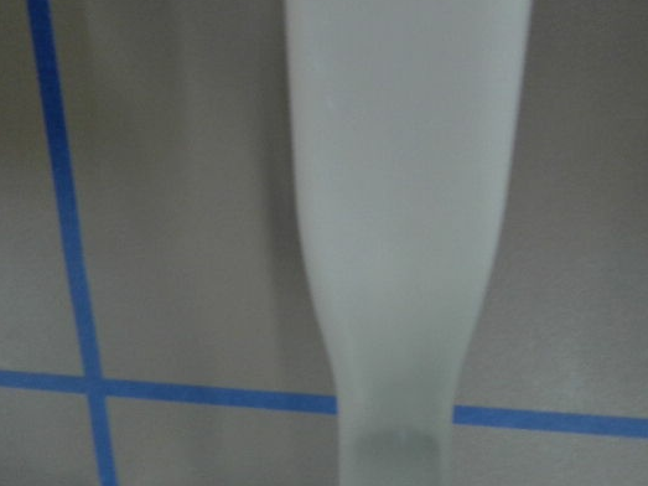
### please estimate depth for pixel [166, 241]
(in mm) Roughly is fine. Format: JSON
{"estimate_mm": 262}

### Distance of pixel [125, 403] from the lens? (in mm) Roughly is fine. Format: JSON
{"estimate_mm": 297}

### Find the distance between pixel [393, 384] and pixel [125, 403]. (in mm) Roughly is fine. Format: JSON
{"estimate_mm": 188}

